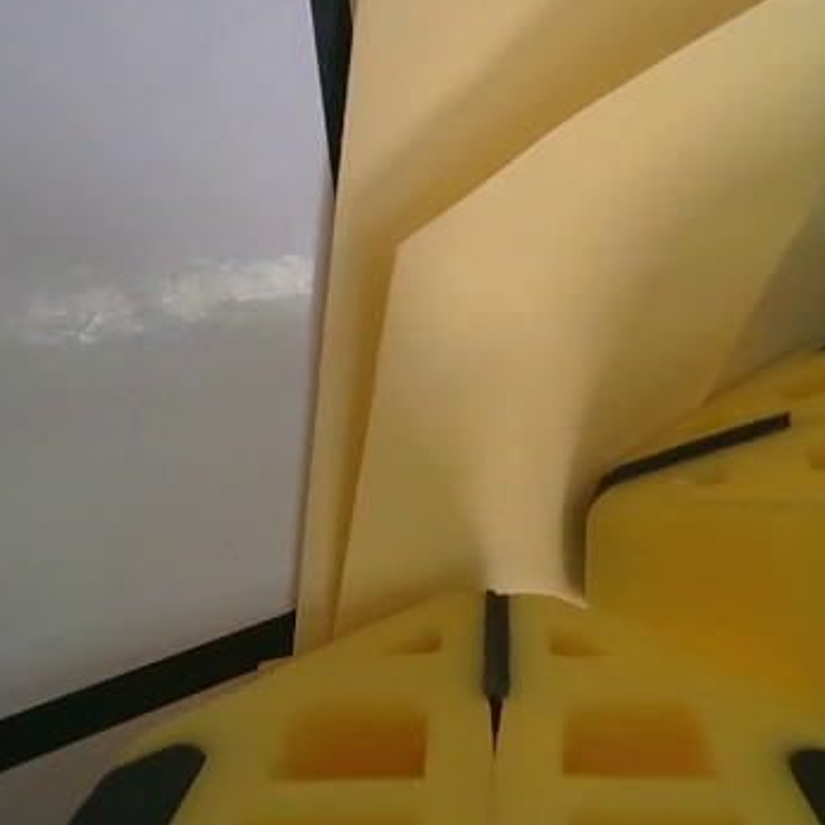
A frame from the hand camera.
<question>Which way should you move, and how far in each direction, so you point directly at the creased thin yellow paper sheet located at x=637, y=8? I need it in inches. Just the number. Use signs: + is left and down.</question>
<answer>-0.6, -2.1</answer>
<question>The creased thin yellow paper sheet located at x=637, y=8: still ahead of the fingertips after they advance 0.9 inches in the direction they face? Write 1 for yes and 0 for no.</question>
<answer>1</answer>
